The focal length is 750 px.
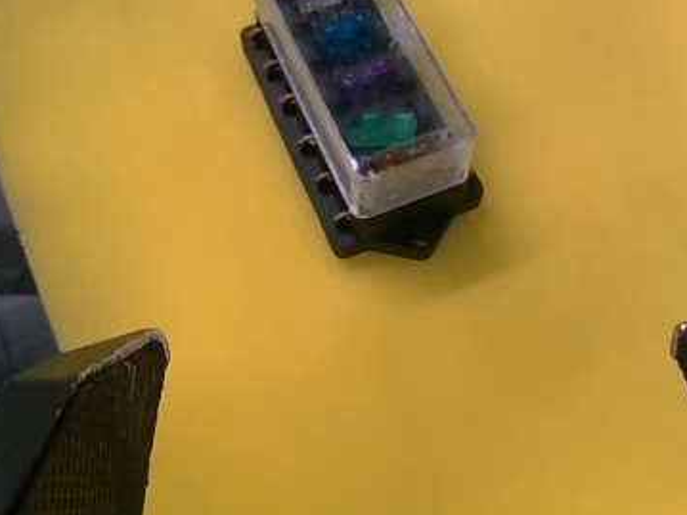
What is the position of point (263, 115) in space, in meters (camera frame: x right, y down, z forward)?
(-0.028, -0.048, 0.260)

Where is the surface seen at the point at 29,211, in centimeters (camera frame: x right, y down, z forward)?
(-10.4, -1.5, 25.1)

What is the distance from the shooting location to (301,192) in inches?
9.75

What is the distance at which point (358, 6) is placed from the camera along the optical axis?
23.9cm

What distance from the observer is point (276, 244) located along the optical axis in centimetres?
24.0

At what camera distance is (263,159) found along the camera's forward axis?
0.253 meters

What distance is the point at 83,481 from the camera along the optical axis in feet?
0.238

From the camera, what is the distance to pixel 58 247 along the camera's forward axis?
245mm

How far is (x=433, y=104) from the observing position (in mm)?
221

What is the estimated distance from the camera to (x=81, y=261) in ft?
0.794

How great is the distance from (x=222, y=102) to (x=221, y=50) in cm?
2.3

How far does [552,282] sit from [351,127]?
0.254 ft

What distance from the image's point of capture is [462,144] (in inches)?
8.45

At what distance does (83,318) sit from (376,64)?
0.119 meters

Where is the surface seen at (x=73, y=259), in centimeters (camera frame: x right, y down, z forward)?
(-8.7, 0.1, 24.3)
